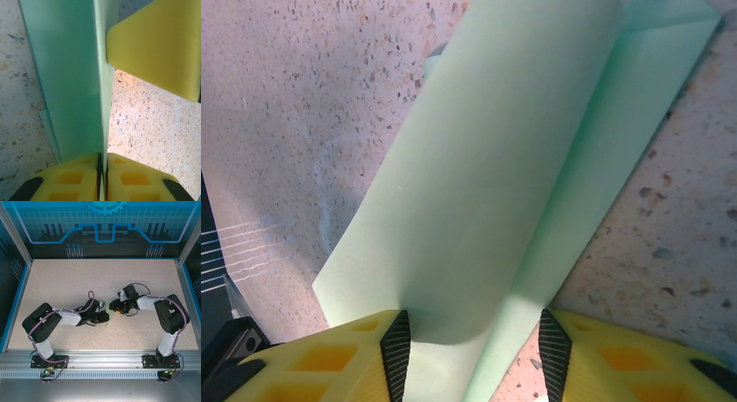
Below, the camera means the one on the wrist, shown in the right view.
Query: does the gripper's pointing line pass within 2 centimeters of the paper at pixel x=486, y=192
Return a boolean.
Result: false
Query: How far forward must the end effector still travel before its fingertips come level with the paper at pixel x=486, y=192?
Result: approximately 0.4 inches
